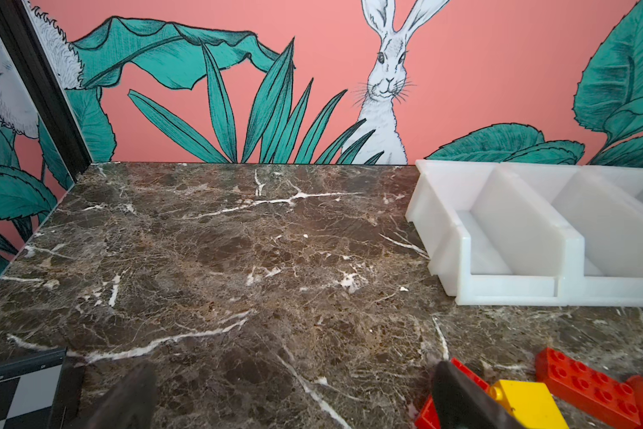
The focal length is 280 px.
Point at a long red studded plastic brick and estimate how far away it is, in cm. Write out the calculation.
Location: (582, 386)
Edge pixels: (579, 408), (597, 371)
Size in pixels = √((597 − 579)² + (408 − 371)²) = 41 px
Real size ≈ 3.6 cm
Depth = focal length × real size ÷ size in pixels = 280 × 3.6 ÷ 41 = 24.6 cm
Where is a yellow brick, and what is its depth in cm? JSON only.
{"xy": [525, 398], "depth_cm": 23.1}
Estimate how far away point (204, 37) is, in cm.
42.1
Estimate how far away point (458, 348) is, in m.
0.287
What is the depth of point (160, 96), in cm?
46.4
